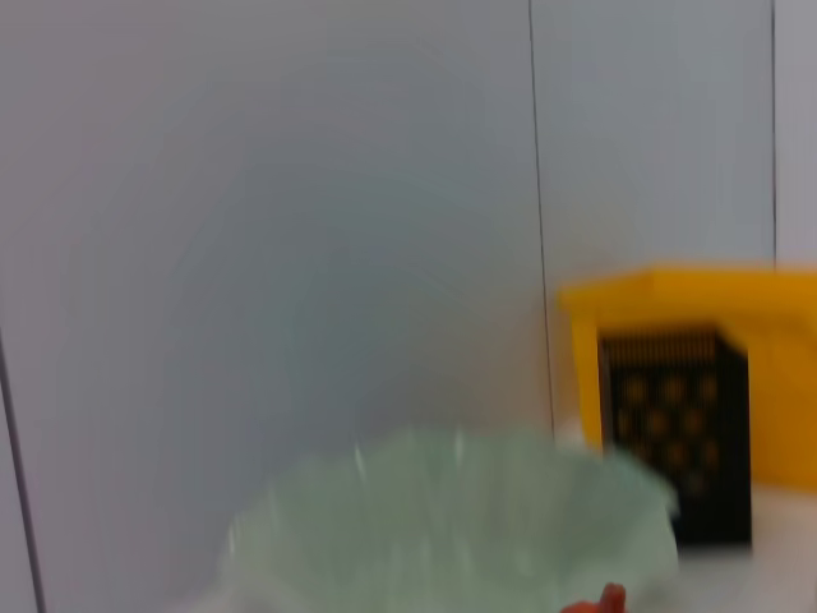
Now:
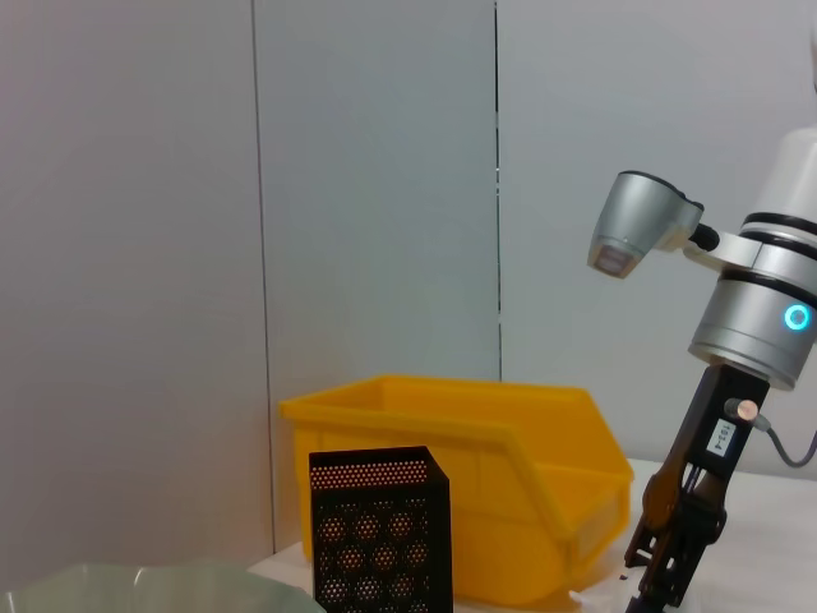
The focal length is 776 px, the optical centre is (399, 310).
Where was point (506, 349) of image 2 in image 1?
[782, 240]
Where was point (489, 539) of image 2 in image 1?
[782, 416]
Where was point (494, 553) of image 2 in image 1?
[787, 430]
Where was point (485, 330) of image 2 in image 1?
[759, 220]
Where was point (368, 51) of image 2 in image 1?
out of view
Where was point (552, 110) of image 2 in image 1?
out of view
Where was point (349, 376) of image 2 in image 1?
[617, 267]
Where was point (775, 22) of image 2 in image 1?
out of view
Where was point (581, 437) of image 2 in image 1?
out of view
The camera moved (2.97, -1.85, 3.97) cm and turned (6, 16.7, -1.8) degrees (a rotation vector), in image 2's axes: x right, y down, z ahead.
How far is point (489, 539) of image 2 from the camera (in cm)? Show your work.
In image 1: (782, 416)
Lens distortion: small
With the camera's turn undone = (782, 416) rotated by (-6, -16.7, 1.8) degrees = (530, 495)
Shift in y = 495 − 539 = -44 px
Pixels from centre = 495 − 310 = 185 px
Depth = (focal length × move down − pixels from centre × move ahead) / shift = (776 × (-1.85) − 185 × 3.97) / (-44) = (-1435.6 − 734.45) / (-44) = -2170.05 / (-44) = 49.3 cm
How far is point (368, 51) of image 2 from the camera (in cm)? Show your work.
In image 1: out of view, so can't triangulate
Estimated depth ≈ 68.7 cm
